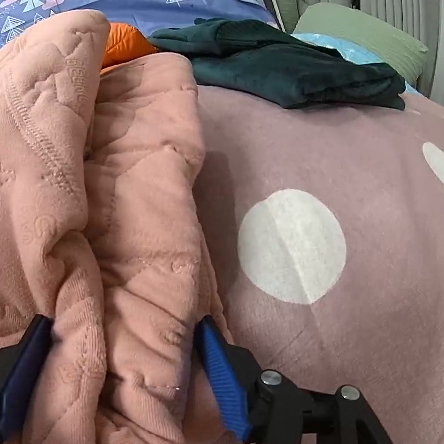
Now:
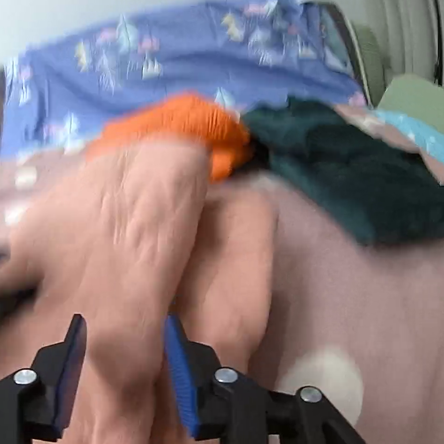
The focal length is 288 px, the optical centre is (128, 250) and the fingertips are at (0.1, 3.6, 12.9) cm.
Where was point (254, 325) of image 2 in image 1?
[189, 148]
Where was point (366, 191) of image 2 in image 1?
[281, 59]
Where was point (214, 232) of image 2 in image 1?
[124, 83]
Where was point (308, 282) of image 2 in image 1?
[239, 137]
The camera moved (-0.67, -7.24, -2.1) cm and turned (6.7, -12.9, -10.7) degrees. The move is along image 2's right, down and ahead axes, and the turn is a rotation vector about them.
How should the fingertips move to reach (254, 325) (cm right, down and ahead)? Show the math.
In image 1: (189, 148)
Lens distortion: too large to triangulate
Depth: about 14.7 cm
Right of the camera: about 7.1 cm
Down from the camera: about 4.2 cm
Offset = (right, down, depth) - fingertips = (7.1, 4.2, 14.7) - (0.1, 3.6, 12.9) = (7.0, 0.6, 1.8) cm
If I closed now, would that point be between the fingertips? no
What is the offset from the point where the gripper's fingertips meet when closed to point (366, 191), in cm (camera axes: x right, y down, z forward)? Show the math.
In image 1: (281, 59)
Lens distortion: too large to triangulate
Depth: about 21.1 cm
Right of the camera: about 23.9 cm
Down from the camera: about -6.0 cm
Offset = (right, down, depth) - fingertips = (23.9, -6.0, 21.1) - (0.1, 3.6, 12.9) = (23.8, -9.6, 8.2) cm
If I closed now, would that point be between the fingertips? no
